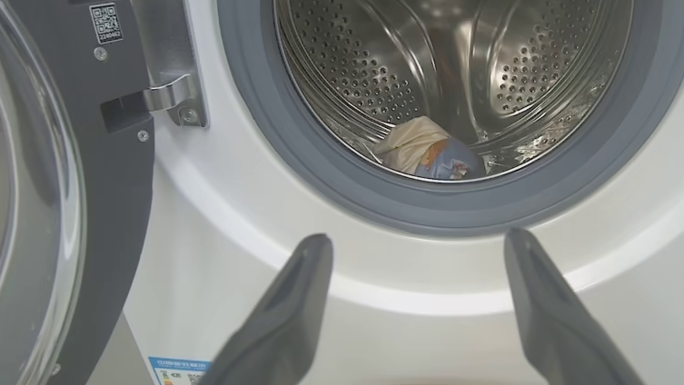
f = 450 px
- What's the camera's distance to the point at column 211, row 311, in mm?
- 443 millimeters.
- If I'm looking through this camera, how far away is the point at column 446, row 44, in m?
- 0.621 meters.
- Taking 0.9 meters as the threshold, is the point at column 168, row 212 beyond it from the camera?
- Nope.
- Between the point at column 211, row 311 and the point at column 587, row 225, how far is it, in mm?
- 353 millimeters.
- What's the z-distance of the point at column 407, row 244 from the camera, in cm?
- 39.7 centimeters.
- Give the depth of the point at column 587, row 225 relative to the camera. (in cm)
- 35.7 centimeters.
